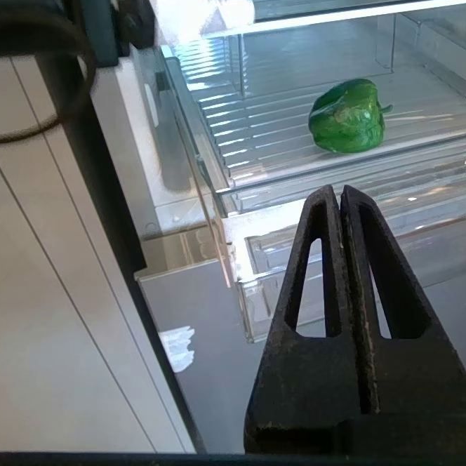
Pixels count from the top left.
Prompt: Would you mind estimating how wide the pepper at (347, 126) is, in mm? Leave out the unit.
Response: 83

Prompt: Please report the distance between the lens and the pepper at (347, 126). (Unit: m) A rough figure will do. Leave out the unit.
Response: 0.51

